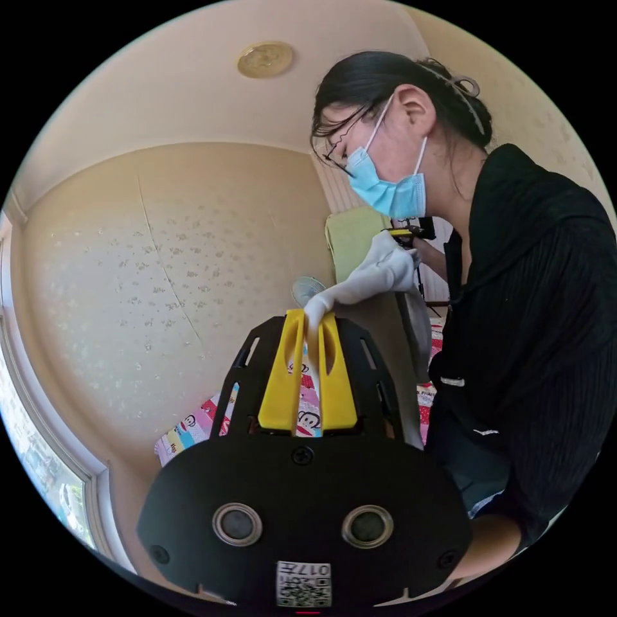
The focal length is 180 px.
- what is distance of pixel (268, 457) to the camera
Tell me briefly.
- Pixel (268, 457) has a depth from the camera of 0.045 metres.
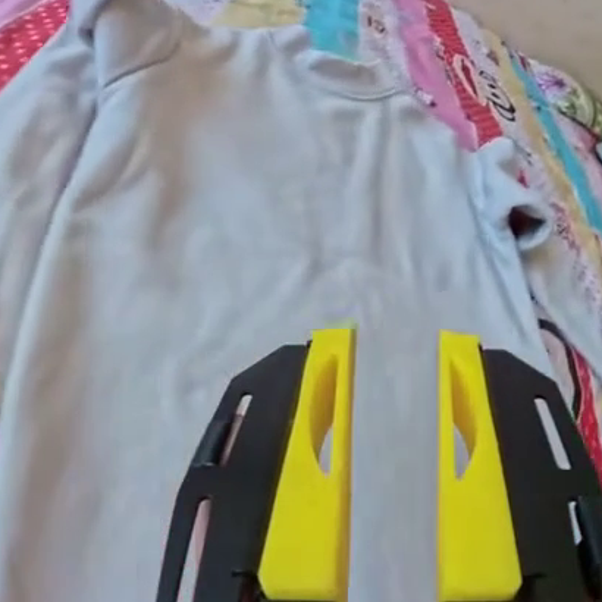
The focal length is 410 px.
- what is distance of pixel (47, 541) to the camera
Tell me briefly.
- Pixel (47, 541) has a depth from the camera of 0.186 metres.
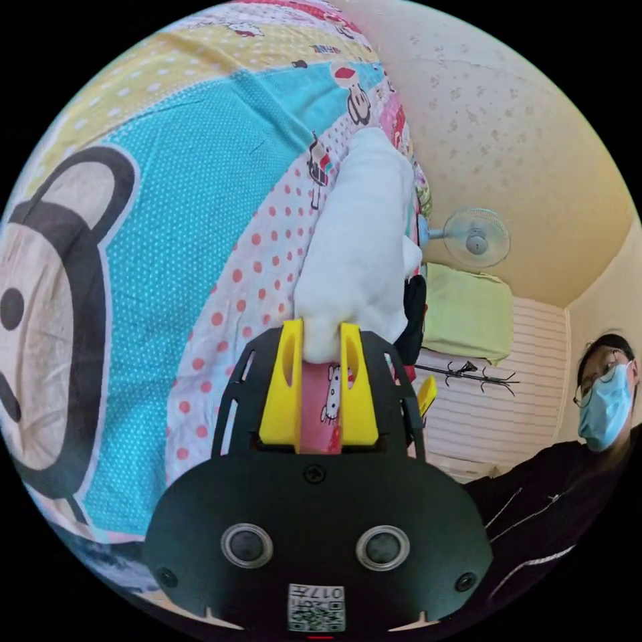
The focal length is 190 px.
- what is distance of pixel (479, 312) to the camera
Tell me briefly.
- Pixel (479, 312) has a depth from the camera of 1.811 metres.
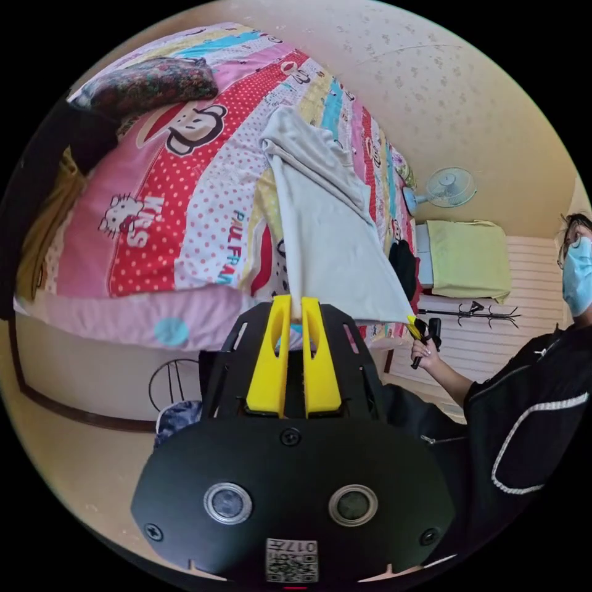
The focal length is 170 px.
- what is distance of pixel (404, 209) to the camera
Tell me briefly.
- Pixel (404, 209) has a depth from the camera of 1.178 metres.
